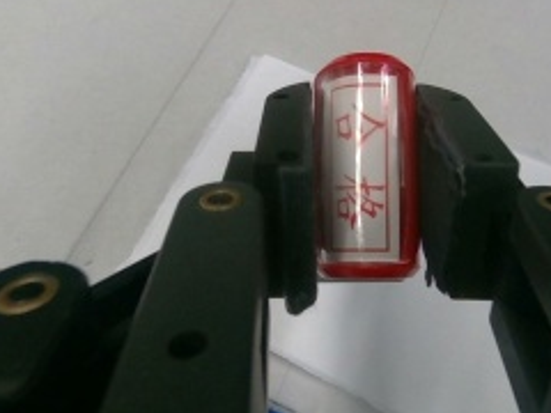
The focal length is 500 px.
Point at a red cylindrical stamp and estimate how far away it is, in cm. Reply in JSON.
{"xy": [363, 83], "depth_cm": 10.6}
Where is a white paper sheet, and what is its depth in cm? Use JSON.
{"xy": [398, 343], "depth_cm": 17.2}
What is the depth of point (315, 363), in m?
0.17
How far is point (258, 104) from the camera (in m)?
0.21
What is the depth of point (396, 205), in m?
0.10
